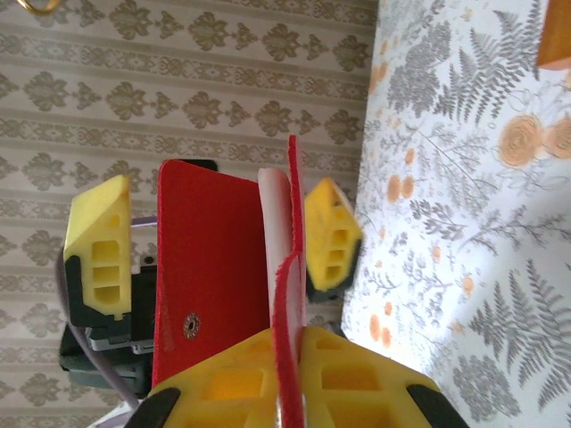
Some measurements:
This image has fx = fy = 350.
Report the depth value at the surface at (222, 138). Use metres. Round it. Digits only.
0.66
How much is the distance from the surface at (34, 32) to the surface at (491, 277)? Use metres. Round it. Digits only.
0.77
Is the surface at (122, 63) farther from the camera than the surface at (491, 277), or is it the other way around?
surface at (122, 63)
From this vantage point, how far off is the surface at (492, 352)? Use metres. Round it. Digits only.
0.28
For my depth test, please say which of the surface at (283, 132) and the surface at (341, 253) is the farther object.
surface at (283, 132)
